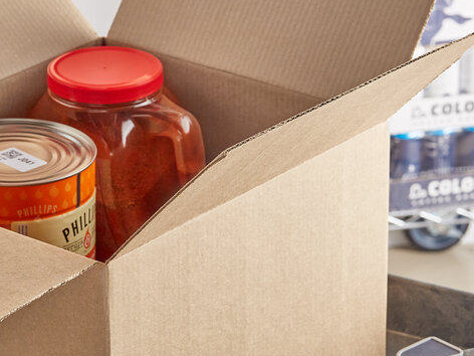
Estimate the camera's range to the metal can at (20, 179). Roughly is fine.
about 1.5 m
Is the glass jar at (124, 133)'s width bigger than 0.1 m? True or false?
true
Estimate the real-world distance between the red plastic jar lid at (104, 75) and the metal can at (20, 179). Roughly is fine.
about 0.2 m
